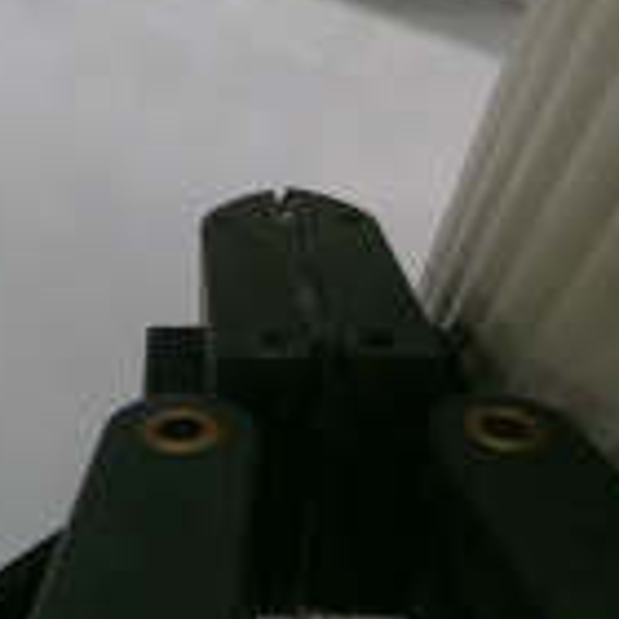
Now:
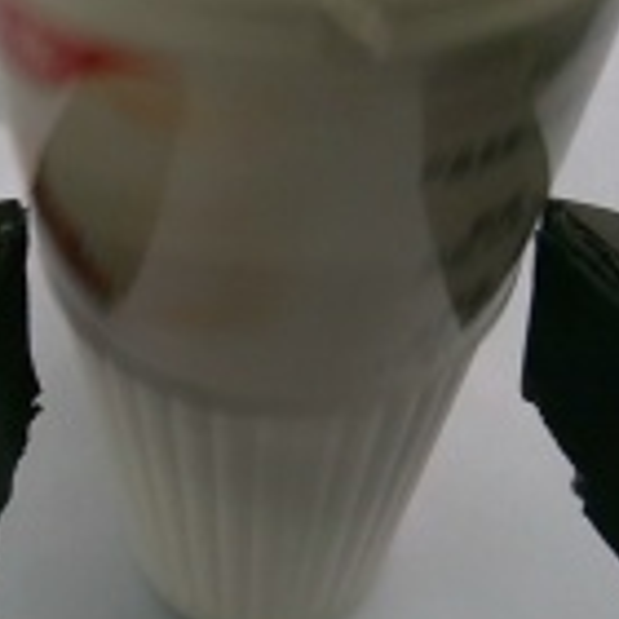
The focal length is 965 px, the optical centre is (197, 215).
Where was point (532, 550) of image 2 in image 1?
out of view
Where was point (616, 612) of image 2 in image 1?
out of view
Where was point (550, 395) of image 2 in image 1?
on the gripper
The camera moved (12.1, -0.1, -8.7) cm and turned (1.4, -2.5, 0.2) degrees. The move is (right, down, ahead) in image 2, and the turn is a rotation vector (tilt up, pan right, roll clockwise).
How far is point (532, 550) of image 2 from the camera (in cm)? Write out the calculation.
In image 1: out of view, so can't triangulate
Depth ≈ 19.8 cm
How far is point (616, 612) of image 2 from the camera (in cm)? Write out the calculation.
In image 1: out of view, so can't triangulate
Depth ≈ 19.0 cm
